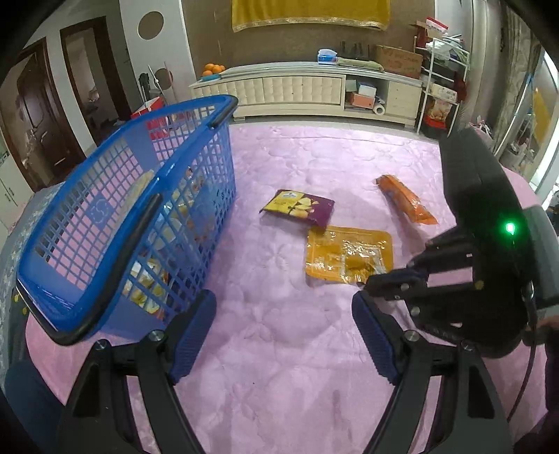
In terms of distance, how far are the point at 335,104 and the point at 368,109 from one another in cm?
24.9

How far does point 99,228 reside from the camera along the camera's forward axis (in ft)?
0.61

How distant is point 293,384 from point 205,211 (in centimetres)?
16.1

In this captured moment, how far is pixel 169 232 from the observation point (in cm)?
12.4

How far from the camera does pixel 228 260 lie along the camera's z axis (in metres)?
0.21

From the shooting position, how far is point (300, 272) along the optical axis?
7.71 inches

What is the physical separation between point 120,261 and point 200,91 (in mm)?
1673

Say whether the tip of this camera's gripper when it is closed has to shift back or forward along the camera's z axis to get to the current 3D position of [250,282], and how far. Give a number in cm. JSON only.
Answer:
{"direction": "forward", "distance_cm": 6.2}

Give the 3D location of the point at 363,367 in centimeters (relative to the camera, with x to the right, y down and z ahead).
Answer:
(6.4, 10.7, 13.8)

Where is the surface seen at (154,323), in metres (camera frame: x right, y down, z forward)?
(-0.083, 0.058, 0.112)

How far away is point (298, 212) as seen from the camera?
0.23 meters

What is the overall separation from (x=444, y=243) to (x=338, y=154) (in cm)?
23.3

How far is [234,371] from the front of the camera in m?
0.14

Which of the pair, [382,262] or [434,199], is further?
[434,199]

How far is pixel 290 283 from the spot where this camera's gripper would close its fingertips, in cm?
6.1

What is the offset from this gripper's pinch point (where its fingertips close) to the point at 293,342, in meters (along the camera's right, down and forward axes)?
(0.009, 0.053, 0.026)

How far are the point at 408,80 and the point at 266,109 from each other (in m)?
1.05

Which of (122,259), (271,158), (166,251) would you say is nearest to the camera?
(122,259)

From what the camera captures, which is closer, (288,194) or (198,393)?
(198,393)

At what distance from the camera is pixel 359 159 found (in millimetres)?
306

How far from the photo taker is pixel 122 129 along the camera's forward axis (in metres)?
0.20

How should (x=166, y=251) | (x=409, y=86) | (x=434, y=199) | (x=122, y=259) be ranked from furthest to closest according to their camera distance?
(x=409, y=86)
(x=434, y=199)
(x=166, y=251)
(x=122, y=259)

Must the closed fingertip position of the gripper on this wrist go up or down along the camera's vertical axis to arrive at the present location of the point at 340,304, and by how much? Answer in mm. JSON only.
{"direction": "down", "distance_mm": 26}

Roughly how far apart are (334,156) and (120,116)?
3786mm

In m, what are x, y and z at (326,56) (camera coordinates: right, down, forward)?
(0.293, -1.185, 1.040)

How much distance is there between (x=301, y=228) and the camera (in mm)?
227

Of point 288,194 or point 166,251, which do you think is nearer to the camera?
point 166,251
